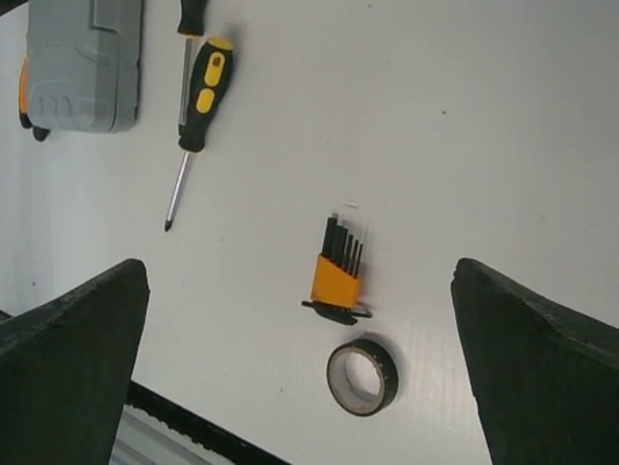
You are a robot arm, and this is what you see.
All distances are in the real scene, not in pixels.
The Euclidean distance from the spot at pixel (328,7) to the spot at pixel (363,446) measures 0.264m.
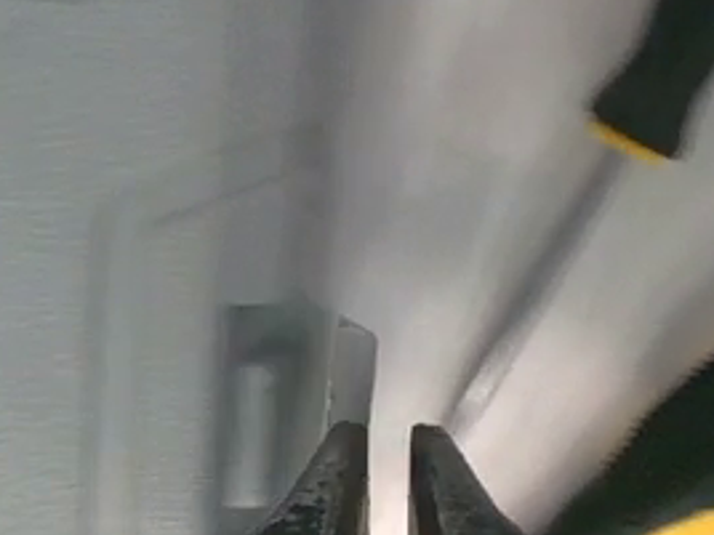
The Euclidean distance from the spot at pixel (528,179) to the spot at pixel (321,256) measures 0.040m.
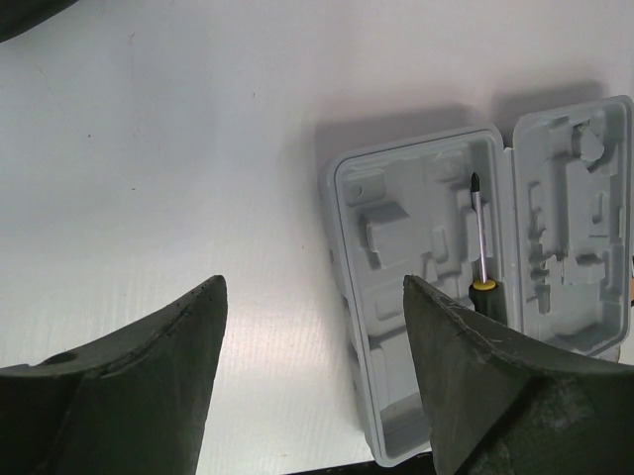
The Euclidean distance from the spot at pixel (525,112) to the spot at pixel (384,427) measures 0.237m.
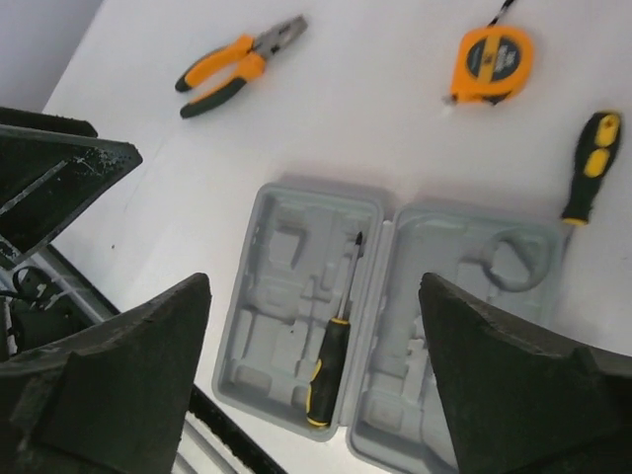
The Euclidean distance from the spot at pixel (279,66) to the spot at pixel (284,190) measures 0.141m.
